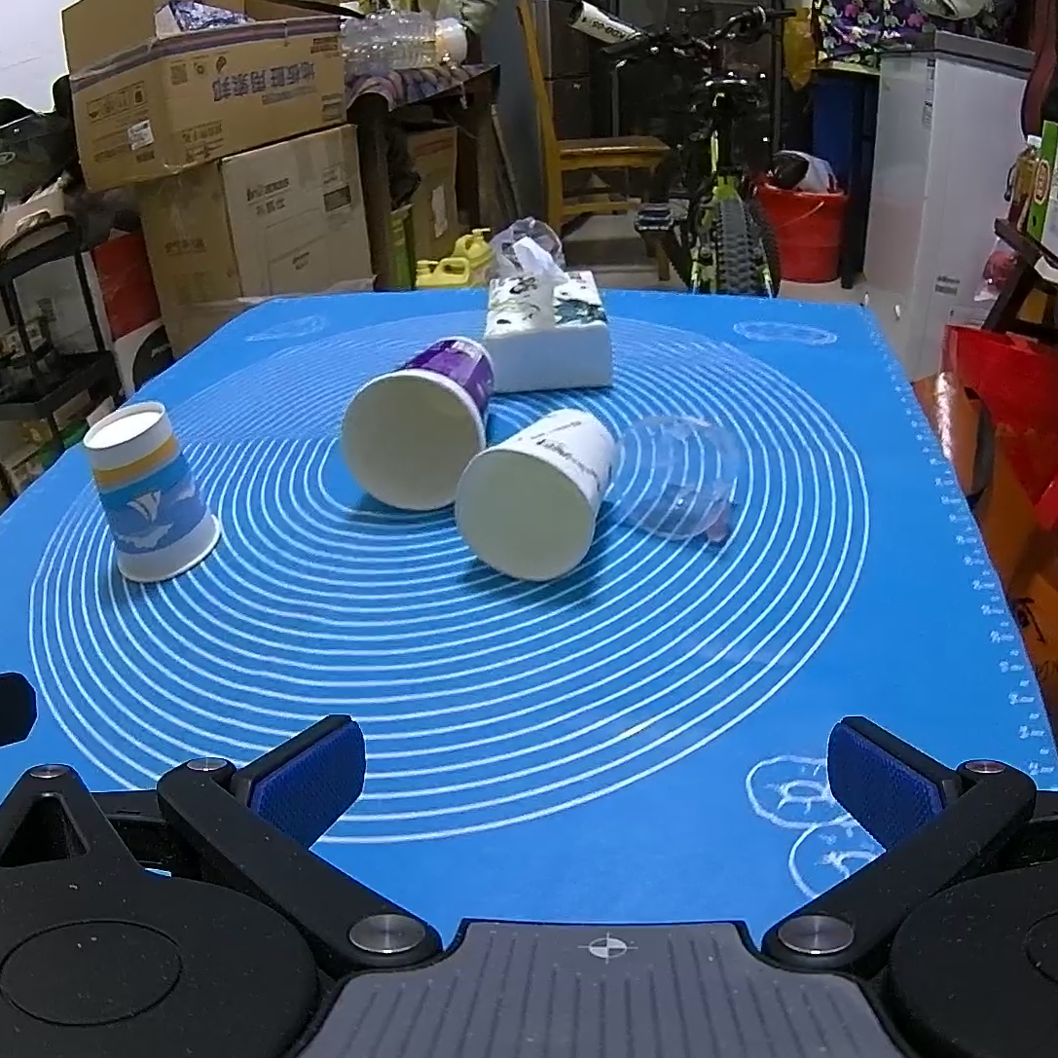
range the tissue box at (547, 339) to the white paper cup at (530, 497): 21 centimetres
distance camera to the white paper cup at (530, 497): 33 centimetres
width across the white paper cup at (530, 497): 6 centimetres
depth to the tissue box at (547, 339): 49 centimetres
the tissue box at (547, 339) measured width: 9 centimetres
